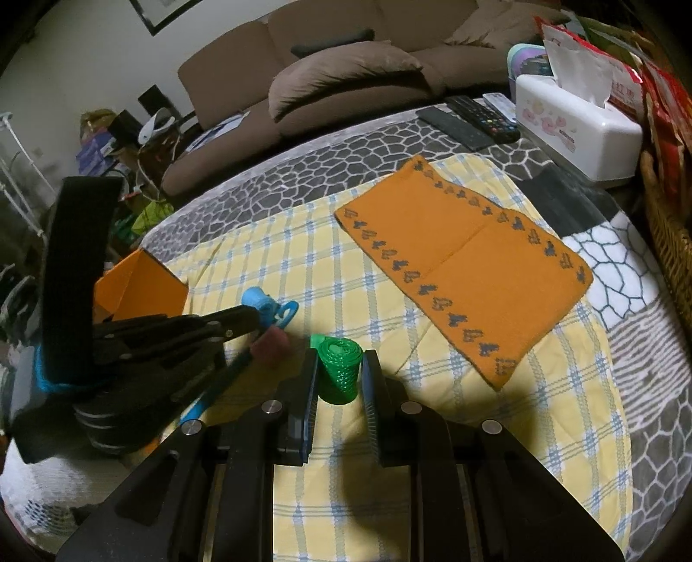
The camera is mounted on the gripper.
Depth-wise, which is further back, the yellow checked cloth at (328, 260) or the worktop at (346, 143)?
The worktop
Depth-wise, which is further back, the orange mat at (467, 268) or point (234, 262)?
Point (234, 262)
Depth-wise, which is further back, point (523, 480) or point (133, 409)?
Point (133, 409)
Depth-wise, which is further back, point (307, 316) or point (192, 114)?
Point (192, 114)
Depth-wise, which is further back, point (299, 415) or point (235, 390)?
Point (235, 390)
